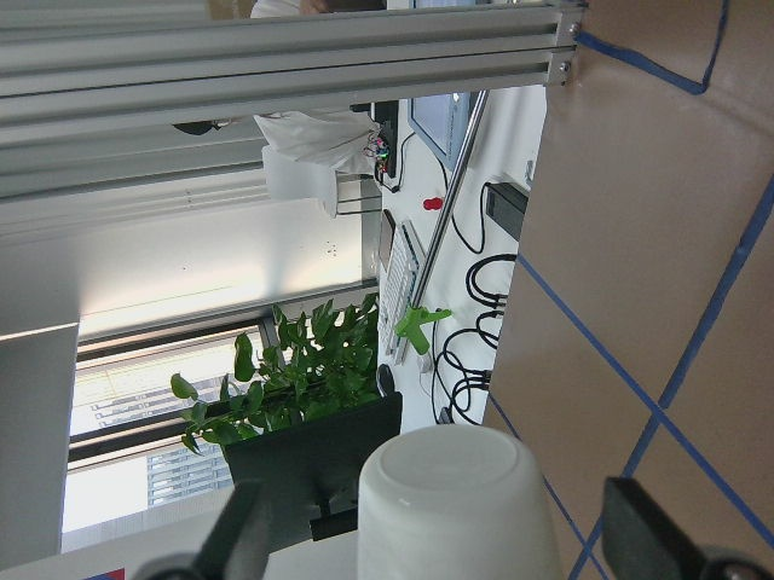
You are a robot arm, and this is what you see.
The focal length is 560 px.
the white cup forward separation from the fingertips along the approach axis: 2.8 cm.
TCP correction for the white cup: Right by 1.0 cm / down by 1.9 cm.
